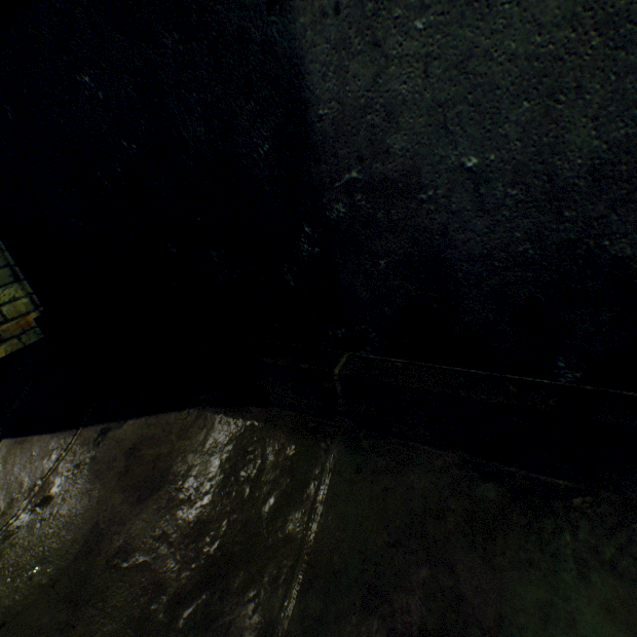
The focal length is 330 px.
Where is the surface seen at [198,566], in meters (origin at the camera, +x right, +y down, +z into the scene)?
(-0.37, 0.77, 1.03)

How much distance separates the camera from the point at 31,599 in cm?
111

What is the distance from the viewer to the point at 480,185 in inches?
28.0

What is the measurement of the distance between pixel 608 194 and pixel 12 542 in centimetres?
217

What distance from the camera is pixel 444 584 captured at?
2.64 feet

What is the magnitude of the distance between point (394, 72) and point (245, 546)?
1.32 m

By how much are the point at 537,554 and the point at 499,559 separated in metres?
0.09

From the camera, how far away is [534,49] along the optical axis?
1.88 feet

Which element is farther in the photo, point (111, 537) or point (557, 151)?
point (111, 537)

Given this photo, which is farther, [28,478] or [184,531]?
[28,478]

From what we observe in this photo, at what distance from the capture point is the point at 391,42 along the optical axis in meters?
0.66

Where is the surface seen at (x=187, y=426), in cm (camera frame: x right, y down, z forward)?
(-53, 44, 134)

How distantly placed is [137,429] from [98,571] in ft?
1.61

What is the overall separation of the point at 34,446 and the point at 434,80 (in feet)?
7.13

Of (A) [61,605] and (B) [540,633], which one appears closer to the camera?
(B) [540,633]

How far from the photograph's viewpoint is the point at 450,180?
0.73 metres

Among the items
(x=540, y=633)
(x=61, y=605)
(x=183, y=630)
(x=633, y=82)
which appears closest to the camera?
(x=633, y=82)

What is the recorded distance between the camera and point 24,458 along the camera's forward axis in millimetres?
1583

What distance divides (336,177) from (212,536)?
3.81ft

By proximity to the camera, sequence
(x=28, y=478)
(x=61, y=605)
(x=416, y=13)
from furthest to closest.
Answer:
(x=28, y=478)
(x=61, y=605)
(x=416, y=13)

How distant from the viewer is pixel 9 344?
1905 millimetres

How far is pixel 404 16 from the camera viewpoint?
632mm

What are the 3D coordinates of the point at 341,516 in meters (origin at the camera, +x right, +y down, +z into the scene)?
(0.07, 0.58, 0.97)
